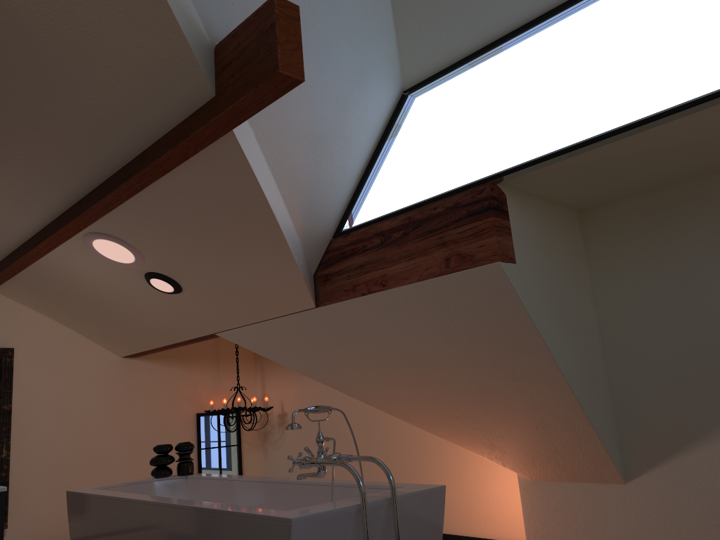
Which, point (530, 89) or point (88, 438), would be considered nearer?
point (530, 89)

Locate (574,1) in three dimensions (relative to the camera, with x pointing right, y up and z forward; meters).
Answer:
(0.86, 1.18, 2.51)

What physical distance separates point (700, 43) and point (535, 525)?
7.84ft

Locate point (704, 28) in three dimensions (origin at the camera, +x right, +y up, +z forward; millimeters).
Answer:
(1197, 925, 2162)

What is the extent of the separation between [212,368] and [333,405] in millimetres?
1308

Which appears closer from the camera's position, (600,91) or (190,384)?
(600,91)

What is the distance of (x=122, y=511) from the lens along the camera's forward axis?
299 cm

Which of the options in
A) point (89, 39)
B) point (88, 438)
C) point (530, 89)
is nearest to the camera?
point (89, 39)

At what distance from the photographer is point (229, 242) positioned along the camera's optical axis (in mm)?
3140

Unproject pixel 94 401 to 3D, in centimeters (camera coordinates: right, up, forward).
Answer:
(-215, -87, 506)

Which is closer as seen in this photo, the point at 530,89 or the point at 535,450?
the point at 530,89

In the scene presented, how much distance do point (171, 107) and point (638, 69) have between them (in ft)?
5.74

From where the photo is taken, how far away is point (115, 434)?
5.13m

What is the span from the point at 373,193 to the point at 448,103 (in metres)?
0.60

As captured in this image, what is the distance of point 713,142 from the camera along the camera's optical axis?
96.1 inches

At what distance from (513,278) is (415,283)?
0.49 m

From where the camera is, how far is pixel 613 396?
9.89 feet

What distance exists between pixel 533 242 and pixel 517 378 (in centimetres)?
64

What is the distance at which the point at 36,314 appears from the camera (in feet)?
16.0

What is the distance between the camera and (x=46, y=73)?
7.70 ft

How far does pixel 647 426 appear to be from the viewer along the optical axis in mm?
2892

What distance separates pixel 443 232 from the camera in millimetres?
2847

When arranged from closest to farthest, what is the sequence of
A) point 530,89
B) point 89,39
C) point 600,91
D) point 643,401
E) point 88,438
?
point 89,39 < point 600,91 < point 530,89 < point 643,401 < point 88,438
